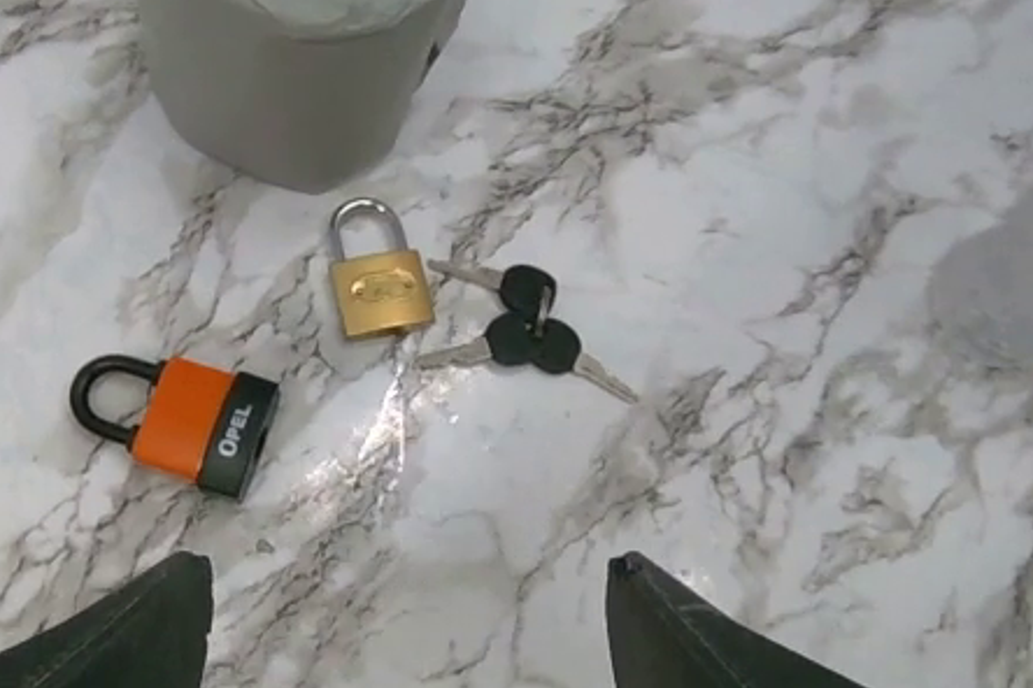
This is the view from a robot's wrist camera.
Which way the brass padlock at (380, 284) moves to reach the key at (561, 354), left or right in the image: right.
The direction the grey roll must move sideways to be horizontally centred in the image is right.
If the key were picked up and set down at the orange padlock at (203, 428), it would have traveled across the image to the left.
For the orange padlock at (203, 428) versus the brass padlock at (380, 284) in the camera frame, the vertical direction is down.
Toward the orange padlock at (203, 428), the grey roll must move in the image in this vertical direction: down.
